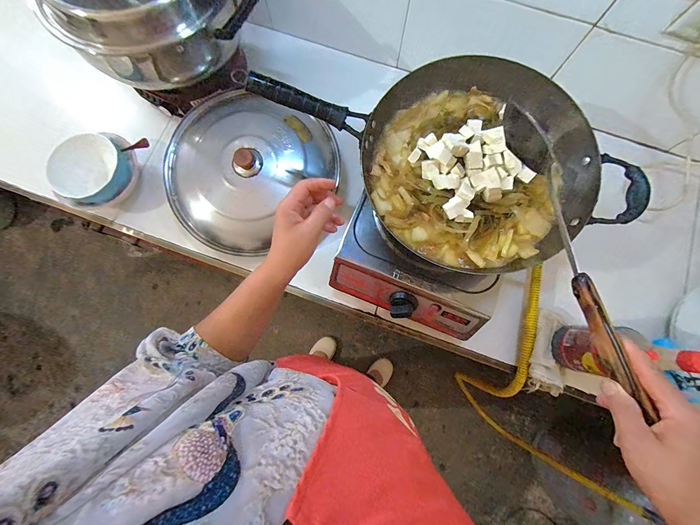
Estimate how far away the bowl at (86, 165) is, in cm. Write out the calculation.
Opposite edges: (45, 170), (137, 170)
True size: about 19.3 cm
Apparent size = 137 - 45 = 92 px
Focal length: about 300 px
Depth = focal length * true size / apparent size = 300 * 19.3 / 92 = 62.9 cm
